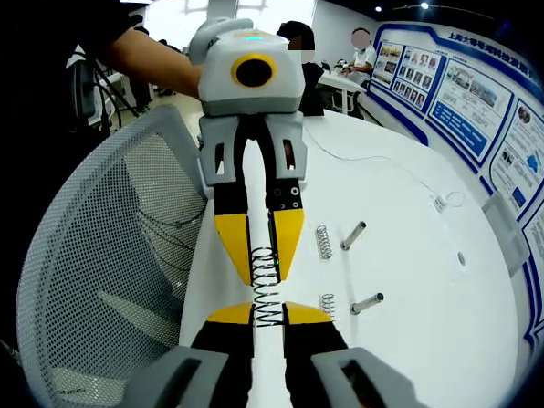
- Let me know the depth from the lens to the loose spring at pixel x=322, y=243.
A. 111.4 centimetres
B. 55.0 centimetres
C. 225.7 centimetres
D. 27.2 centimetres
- D.
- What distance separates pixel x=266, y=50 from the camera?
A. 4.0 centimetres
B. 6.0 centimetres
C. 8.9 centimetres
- C.
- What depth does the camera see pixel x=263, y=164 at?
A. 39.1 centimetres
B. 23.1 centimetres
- A.
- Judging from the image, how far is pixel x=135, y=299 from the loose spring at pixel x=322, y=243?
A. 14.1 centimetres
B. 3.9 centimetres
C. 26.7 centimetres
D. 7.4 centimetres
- C.
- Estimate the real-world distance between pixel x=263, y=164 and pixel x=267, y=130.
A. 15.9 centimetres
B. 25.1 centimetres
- B.
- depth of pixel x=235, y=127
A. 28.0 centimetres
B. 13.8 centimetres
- B.
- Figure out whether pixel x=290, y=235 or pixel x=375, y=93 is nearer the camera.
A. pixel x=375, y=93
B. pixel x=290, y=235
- B.
